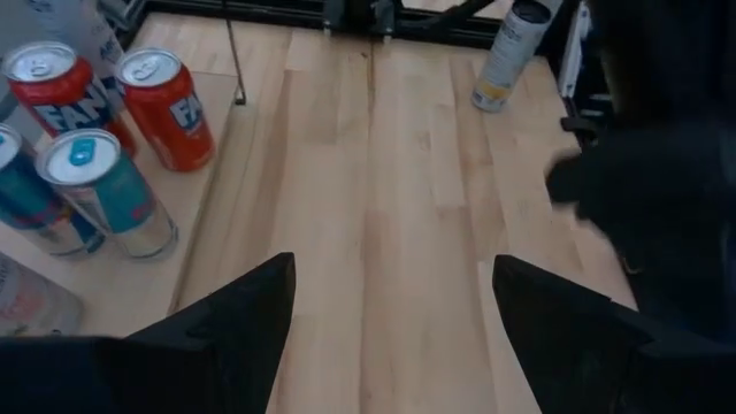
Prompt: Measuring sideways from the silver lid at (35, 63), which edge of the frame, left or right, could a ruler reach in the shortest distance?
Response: Left.

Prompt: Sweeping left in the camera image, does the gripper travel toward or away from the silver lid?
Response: Toward.

